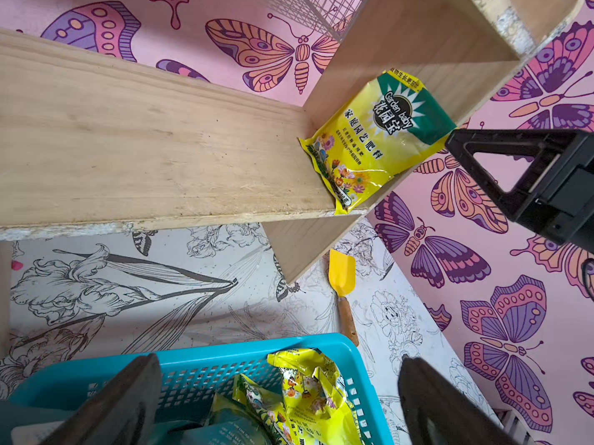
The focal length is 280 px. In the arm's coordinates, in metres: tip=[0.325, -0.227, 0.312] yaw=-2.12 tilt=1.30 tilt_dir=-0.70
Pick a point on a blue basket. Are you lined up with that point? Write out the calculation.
Blue basket: pixel (200, 370)
Spot straight below the gripper: (201, 426)
Offset right in the image ≈ 0.022 m
Offset up in the image ≈ 0.063 m
Image right, in the arm's axes = (cos(yaw), sin(yaw)) = (cos(-2.12), sin(-2.12)) = (-0.522, -0.853)
Image up, in the arm's axes = (-sin(yaw), cos(yaw)) = (0.853, -0.522)
Move = offset right × image right + offset up × image up = 0.022 × (-0.522, -0.853) + 0.063 × (0.853, -0.522) = (0.042, -0.052) m
Goal = tip + move = (0.325, -0.227) + (0.042, -0.052) = (0.367, -0.279) m
Length of the move = √(0.042² + (-0.052)²) = 0.067 m
Lined up (within 0.02 m)? 0.067 ≥ 0.02, so no
